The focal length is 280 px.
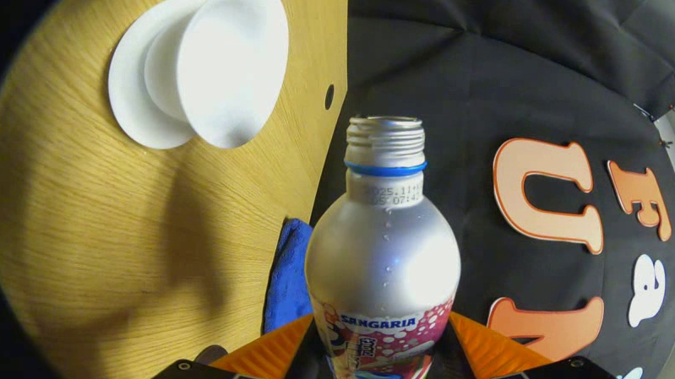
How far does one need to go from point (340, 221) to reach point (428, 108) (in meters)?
0.536

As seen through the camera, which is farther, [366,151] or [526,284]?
[526,284]

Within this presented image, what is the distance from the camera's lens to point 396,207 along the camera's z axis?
80 millimetres

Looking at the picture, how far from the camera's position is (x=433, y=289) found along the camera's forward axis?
76 mm

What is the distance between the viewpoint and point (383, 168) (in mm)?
77

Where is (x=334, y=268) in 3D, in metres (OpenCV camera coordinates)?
(-0.001, 0.027, 0.080)

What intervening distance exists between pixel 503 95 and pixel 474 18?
9.46 inches

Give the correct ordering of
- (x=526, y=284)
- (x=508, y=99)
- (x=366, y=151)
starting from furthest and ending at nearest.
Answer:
(x=508, y=99), (x=526, y=284), (x=366, y=151)

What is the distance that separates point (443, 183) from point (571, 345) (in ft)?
1.581

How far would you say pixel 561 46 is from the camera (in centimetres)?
44.9

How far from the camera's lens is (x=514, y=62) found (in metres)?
0.516

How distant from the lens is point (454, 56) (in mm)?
541

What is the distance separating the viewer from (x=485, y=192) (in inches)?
18.13

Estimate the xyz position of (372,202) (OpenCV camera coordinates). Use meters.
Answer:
(0.010, 0.004, 0.081)

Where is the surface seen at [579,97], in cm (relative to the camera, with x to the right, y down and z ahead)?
(66.5, -30.9, 48.9)

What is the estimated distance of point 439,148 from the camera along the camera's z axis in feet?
1.664

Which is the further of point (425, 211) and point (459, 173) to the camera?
point (459, 173)

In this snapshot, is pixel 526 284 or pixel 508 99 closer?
pixel 526 284

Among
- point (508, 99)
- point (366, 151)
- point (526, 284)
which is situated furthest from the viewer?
point (508, 99)

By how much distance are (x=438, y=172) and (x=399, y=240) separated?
45.2 cm

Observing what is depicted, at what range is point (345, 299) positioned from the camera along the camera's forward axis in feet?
0.253

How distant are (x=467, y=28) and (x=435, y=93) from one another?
0.798ft

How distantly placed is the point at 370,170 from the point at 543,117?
0.656 meters
